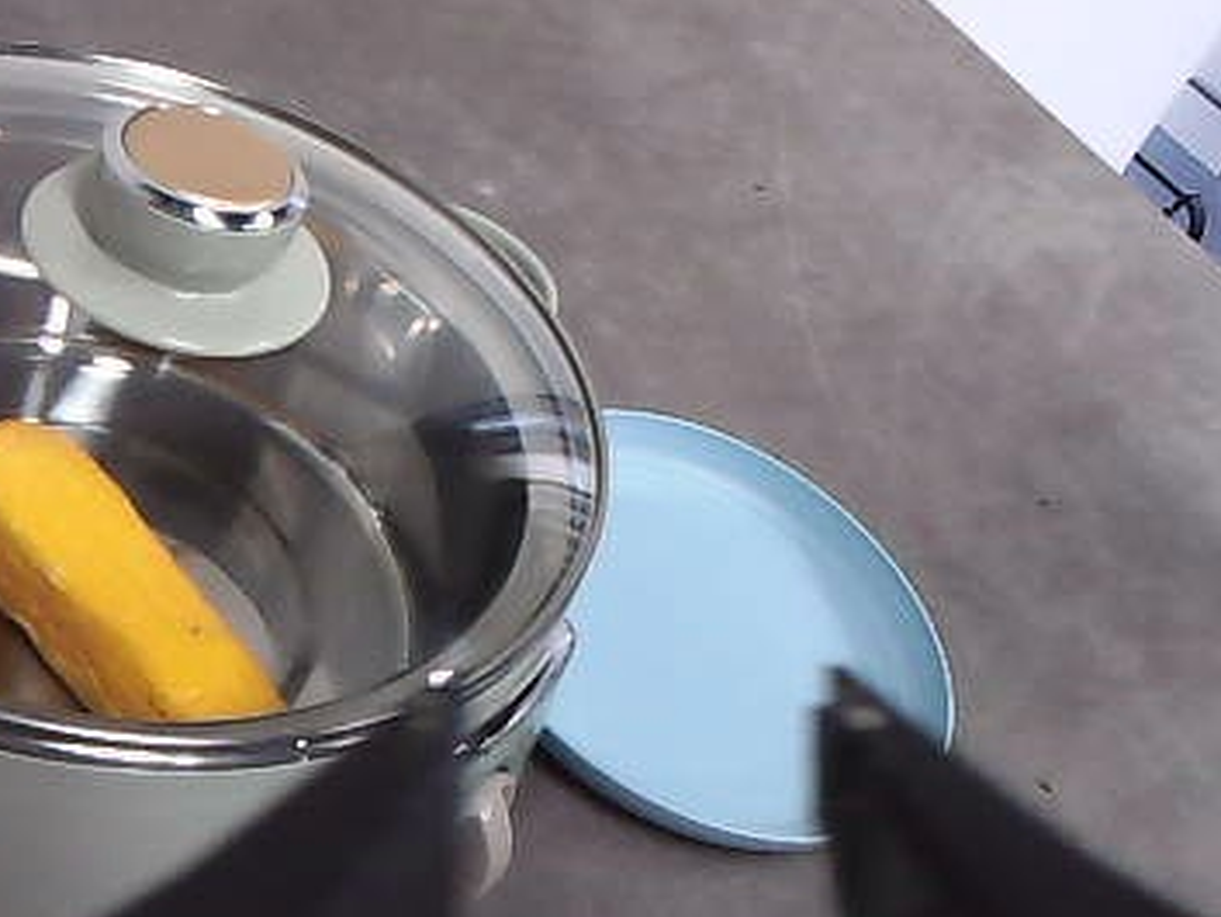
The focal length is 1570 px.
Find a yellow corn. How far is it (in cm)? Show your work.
Position in the image: (32, 520)
Edges: (40, 646), (156, 537)
Apparent size = sqrt((156 - 40)^2 + (646 - 537)^2) = 159 px
Real size ≈ 3.8 cm
Distance = focal length * real size / apparent size = 1570 * 3.8 / 159 = 37.5 cm
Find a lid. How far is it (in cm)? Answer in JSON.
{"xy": [378, 486], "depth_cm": 47.9}
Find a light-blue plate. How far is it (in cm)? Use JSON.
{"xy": [738, 583], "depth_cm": 61.0}
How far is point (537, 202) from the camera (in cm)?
76.4
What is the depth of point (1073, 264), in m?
0.96
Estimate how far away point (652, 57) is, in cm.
93.4
